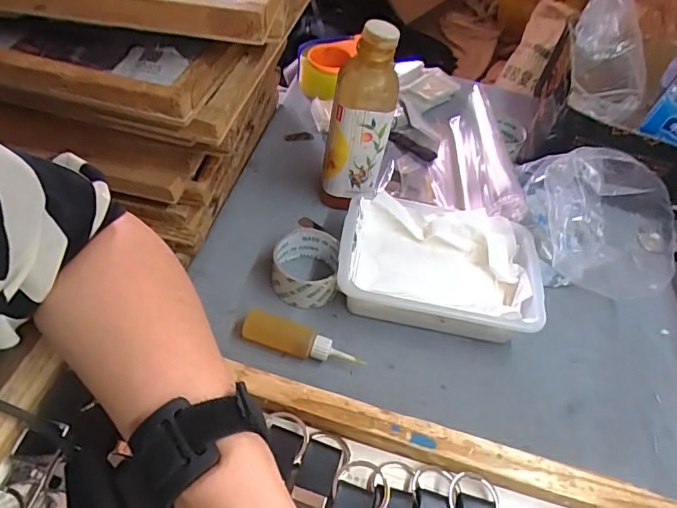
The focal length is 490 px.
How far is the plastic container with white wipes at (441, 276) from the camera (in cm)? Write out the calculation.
Opposite edges: (338, 249), (543, 289)
Real size ≈ 25.6 cm
Apparent size = √((543 - 338)² + (289 - 249)²) = 209 px
Distance from the camera = focal length × real size / apparent size = 490 × 25.6 / 209 = 60.0 cm
